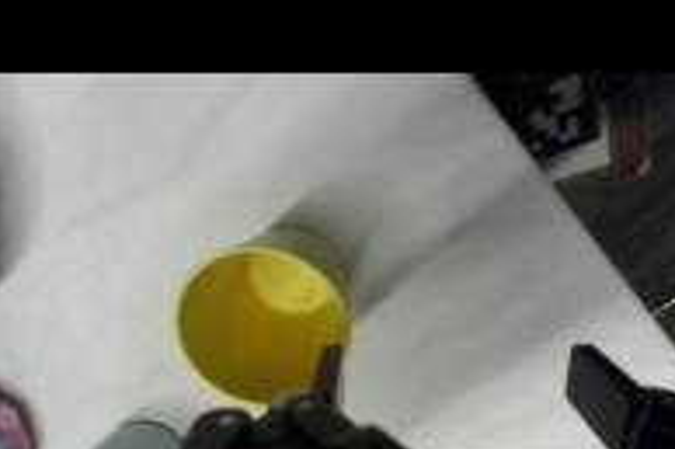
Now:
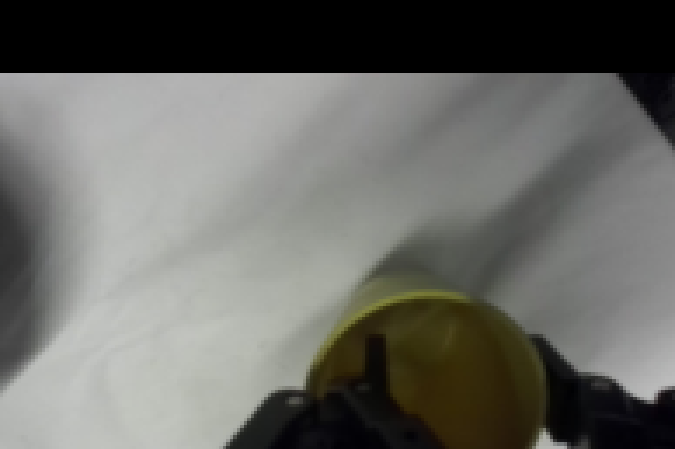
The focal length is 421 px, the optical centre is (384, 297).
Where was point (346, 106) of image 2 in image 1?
[242, 90]
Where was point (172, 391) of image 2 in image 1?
[111, 315]
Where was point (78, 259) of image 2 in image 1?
[32, 204]
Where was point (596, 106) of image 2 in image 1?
[452, 102]
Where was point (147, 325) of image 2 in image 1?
[89, 261]
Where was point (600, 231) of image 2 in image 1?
[457, 208]
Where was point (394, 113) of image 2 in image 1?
[283, 98]
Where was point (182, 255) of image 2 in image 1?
[114, 206]
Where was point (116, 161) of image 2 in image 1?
[58, 126]
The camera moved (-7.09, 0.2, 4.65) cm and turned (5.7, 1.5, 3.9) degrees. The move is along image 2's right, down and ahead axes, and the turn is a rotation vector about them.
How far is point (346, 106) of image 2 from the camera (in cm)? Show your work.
Match in image 1: (242, 90)
Lens distortion: small
Without the rotation = (242, 90) rotated by (-5.7, -1.5, -3.9) degrees = (224, 148)
Disparity in x = 224 − 346 = -122 px
Pixels from centre = 224 − 384 = -160 px
Depth = (focal length × move right − pixels from centre × move ahead) / disparity = (421 × (-7.09) − (-160) × 4.65) / (-122) = (-2984.89 − (-744)) / (-122) = -2240.89 / (-122) = 18.4 cm
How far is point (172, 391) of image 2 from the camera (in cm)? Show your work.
Match in image 1: (111, 315)
Lens distortion: small
Without the rotation = (111, 315) rotated by (-5.7, -1.5, -3.9) degrees = (95, 378)
Disparity in x = 95 − 172 = -77 px
Pixels from centre = 95 − 384 = -289 px
Depth = (focal length × move right − pixels from centre × move ahead) / disparity = (421 × (-7.09) − (-289) × 4.65) / (-77) = (-2984.89 − (-1343.85)) / (-77) = -1641.04 / (-77) = 21.3 cm
